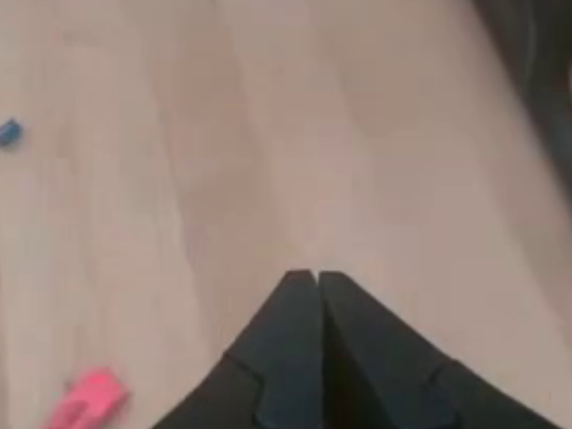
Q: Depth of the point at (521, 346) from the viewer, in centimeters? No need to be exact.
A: Maybe 28 centimeters.
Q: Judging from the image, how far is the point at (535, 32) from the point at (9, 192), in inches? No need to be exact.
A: Best guess: 10 inches.
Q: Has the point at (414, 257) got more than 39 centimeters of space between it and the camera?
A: nope
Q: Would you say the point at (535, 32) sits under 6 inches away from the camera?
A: nope
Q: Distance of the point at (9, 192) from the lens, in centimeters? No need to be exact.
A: Somewhere near 34 centimeters.
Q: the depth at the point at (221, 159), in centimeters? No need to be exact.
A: The camera is 34 centimeters from the point at (221, 159).
